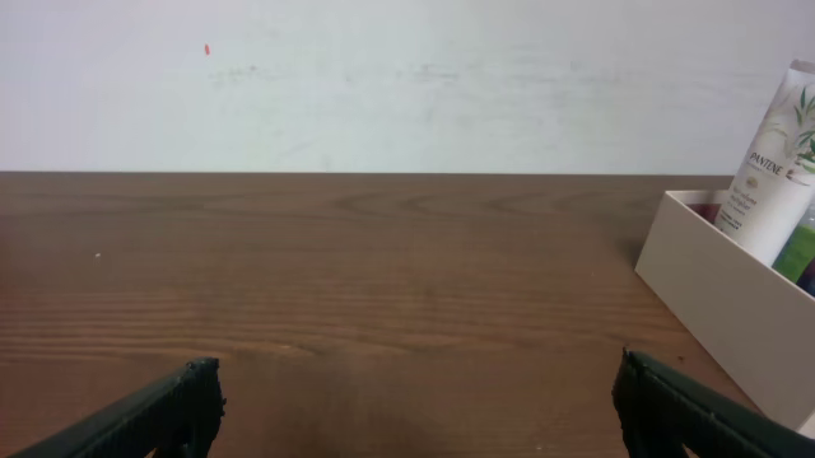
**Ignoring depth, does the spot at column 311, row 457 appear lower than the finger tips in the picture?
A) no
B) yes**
B

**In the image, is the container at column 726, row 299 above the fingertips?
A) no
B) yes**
B

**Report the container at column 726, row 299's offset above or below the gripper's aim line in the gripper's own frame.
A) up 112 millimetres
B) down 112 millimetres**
B

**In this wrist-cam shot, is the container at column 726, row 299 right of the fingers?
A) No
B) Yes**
B

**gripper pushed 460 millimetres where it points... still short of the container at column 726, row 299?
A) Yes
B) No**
B

